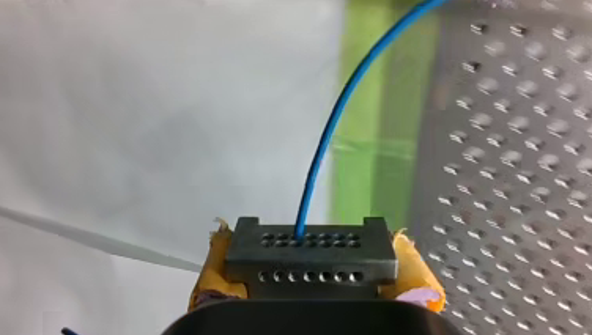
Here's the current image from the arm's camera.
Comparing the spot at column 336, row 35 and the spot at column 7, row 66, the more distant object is the spot at column 7, row 66.
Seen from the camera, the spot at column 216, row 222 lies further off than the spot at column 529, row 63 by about 94 millimeters.
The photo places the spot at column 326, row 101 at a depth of 290 millimeters.
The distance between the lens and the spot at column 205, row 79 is 309 millimeters.
